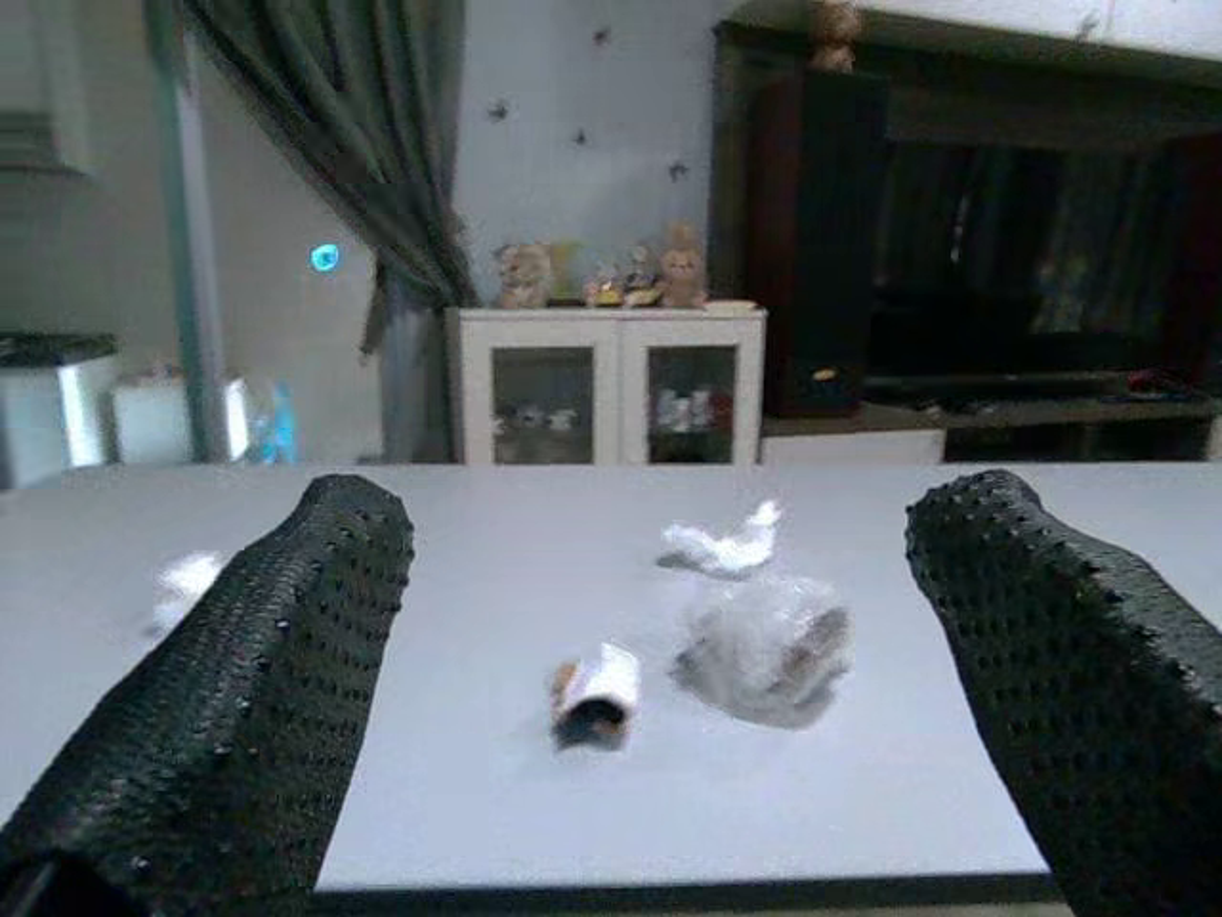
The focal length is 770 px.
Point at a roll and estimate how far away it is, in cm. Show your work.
Position in the image: (596, 694)
Edge pixels: (552, 697), (638, 697)
Size in the image = 638 - 552 = 86 px
Real size ≈ 4.3 cm
Distance = focal length * real size / size in the image = 770 * 4.3 / 86 = 38.5 cm
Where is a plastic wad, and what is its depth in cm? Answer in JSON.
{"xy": [764, 652], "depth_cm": 39.3}
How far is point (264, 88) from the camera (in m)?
1.366
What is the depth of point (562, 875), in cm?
28.2
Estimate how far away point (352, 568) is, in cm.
8.1
